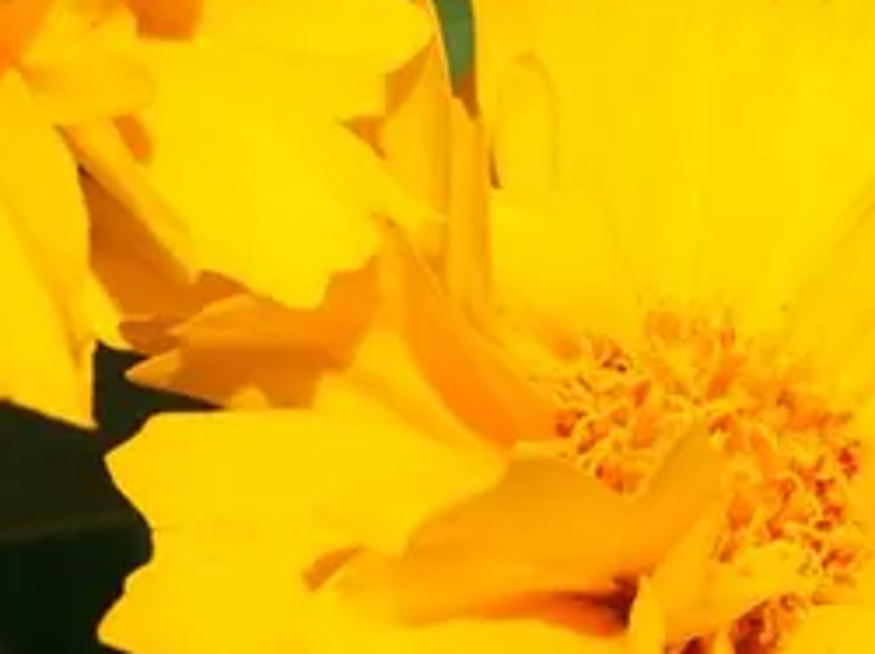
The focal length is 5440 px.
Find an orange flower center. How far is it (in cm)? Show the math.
Pixel: (747, 438)
Edge pixels: (589, 337), (866, 557)
Size in pixels = sqrt((866 - 589)^2 + (557 - 337)^2) = 354 px
True size ≈ 1.7 cm
Distance from the camera = focal length * true size / size in pixels = 5440 * 1.7 / 354 = 26.1 cm
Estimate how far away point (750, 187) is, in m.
0.267
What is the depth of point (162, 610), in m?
0.243
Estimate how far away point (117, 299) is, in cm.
25.1
